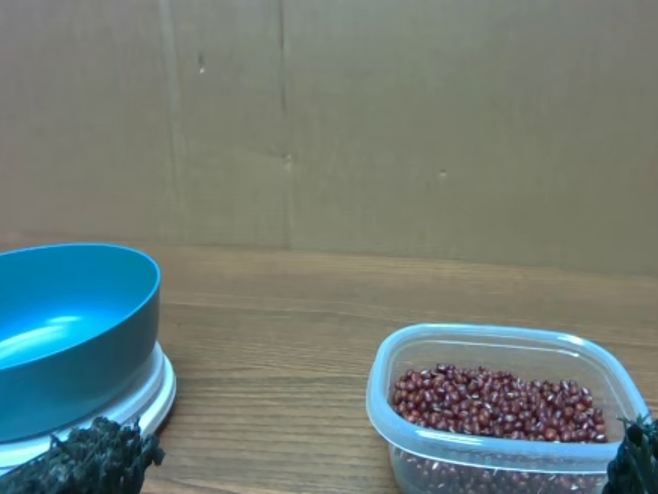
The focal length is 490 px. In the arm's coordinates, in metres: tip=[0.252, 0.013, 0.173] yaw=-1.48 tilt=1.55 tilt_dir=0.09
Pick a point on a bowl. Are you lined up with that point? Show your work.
Bowl: at (475, 475)
Where the gripper would land if it went straight down: below the image
Offset right in the image ≈ 0.054 m
Offset up in the image ≈ 0.119 m
Image right, in the arm's axes = (cos(yaw), sin(yaw)) = (cos(-1.48), sin(-1.48)) = (0.091, -0.996)
Image up, in the arm's axes = (-sin(yaw), cos(yaw)) = (0.996, 0.091)
Move = offset right * image right + offset up * image up = 0.054 * (0.091, -0.996) + 0.119 * (0.996, 0.091) = (0.123, -0.043) m
Goal = tip + move = (0.252, 0.013) + (0.123, -0.043) = (0.375, -0.030) m
Length of the move = sqrt(0.123^2 + (-0.043)^2) = 0.130 m
Lined up (within 0.02 m)? 0.130 >= 0.02, so no
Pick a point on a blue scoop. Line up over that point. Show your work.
Blue scoop: at (33, 318)
Where the gripper would land if it went straight down: below the image
Offset right in the image ≈ -0.266 m
Offset up in the image ≈ 0.250 m
Image right, in the arm's axes = (cos(yaw), sin(yaw)) = (cos(-1.48), sin(-1.48)) = (0.091, -0.996)
Image up, in the arm's axes = (-sin(yaw), cos(yaw)) = (0.996, 0.091)
Move = offset right * image right + offset up * image up = -0.266 * (0.091, -0.996) + 0.250 * (0.996, 0.091) = (0.225, 0.288) m
Goal = tip + move = (0.252, 0.013) + (0.225, 0.288) = (0.477, 0.301) m
Length of the move = sqrt(0.225^2 + 0.288^2) = 0.365 m
Lined up already (within 0.02 m)? 0.365 >= 0.02, so no
